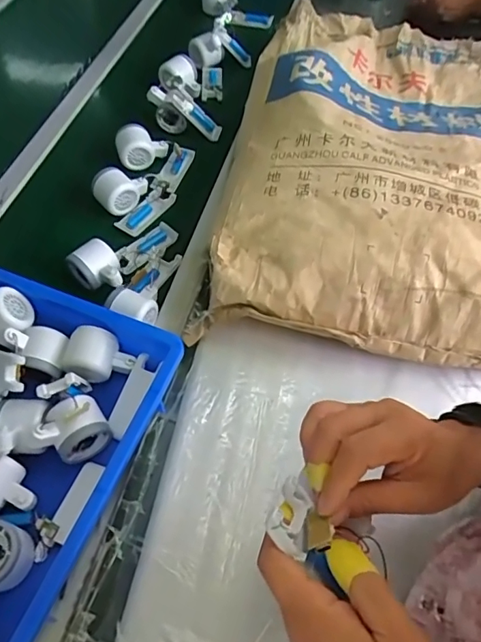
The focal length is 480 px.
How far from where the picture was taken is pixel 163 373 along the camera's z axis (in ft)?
1.731

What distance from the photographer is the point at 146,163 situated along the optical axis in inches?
31.53

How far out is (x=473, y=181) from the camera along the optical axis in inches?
26.05

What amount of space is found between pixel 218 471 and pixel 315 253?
0.914ft

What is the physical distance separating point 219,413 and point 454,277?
323 millimetres

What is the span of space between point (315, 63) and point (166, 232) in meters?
0.376

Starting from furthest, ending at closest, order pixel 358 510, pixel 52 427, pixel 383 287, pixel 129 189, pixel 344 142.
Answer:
pixel 129 189, pixel 344 142, pixel 383 287, pixel 52 427, pixel 358 510

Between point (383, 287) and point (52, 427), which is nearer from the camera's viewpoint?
point (52, 427)

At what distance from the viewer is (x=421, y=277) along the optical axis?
22.52 inches

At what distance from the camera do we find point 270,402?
58.7 cm

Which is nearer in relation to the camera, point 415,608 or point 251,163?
point 415,608

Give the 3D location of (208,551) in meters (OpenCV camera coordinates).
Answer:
(-0.034, 0.240, 0.507)

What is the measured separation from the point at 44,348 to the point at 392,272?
41.9cm

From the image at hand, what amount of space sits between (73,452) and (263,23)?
0.993 metres

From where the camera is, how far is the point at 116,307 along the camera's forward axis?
0.616m

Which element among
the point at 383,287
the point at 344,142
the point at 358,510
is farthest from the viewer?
the point at 344,142

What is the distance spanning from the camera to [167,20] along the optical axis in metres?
0.976

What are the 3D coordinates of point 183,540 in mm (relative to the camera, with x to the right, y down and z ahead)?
(-60, 229, 509)

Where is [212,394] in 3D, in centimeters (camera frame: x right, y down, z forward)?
(-3.4, 9.0, 58.9)

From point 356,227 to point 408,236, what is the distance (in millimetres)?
62

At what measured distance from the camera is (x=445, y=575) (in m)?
0.405

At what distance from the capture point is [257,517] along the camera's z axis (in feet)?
1.721

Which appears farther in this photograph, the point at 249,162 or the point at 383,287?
the point at 249,162
